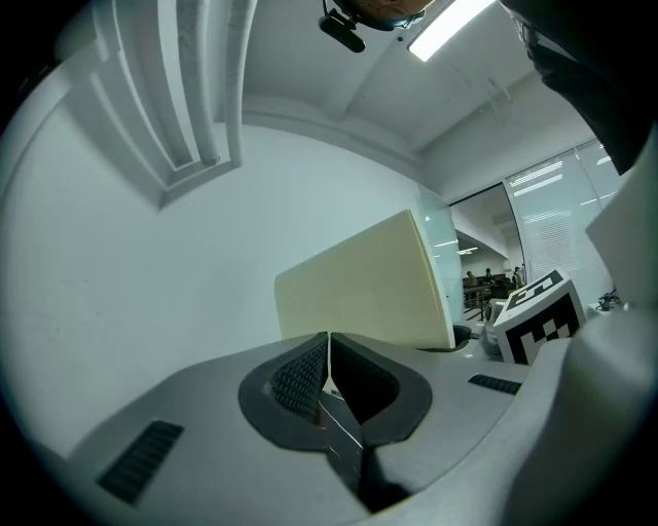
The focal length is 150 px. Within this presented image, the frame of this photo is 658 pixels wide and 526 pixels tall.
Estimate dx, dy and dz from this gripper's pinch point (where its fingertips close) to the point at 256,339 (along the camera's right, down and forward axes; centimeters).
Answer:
(-48.6, 47.0, 79.2)

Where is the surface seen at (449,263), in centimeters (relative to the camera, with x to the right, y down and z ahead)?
(163.2, 4.3, 179.3)

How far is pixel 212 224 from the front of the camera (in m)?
0.934

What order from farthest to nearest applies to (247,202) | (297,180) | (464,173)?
(464,173) → (297,180) → (247,202)

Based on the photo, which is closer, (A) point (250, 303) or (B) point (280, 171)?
(A) point (250, 303)

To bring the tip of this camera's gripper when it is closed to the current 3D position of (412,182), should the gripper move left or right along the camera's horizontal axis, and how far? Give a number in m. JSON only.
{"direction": "right", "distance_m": 1.143}

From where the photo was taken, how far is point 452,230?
6.533ft

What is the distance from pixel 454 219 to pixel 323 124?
8.642 feet

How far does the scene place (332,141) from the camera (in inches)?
64.96

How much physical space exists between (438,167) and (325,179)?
2.262 metres

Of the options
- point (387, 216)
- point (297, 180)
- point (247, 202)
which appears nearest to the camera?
point (247, 202)

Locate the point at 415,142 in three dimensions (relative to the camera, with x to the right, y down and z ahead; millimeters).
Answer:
(1603, -2193, 2237)

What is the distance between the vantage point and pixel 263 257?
102.1 centimetres

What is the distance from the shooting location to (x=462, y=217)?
2.467 meters

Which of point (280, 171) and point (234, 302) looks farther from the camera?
point (280, 171)

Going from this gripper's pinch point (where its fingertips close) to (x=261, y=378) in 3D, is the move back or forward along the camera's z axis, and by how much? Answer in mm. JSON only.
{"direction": "back", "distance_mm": 55}

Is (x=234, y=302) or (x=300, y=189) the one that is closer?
(x=234, y=302)

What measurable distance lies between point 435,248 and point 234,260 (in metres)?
2.129

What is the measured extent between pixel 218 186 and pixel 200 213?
0.837 feet

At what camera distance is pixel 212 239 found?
0.918 meters

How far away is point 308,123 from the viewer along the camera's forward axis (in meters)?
1.589

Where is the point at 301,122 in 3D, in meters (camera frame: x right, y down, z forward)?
(-0.344, -1.727, 1.548)

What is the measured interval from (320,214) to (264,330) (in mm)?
959

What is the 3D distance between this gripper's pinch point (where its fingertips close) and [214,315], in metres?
1.092

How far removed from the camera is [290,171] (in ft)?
4.027

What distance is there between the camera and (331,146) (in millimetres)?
1473

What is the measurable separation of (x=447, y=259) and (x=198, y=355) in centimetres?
275.3
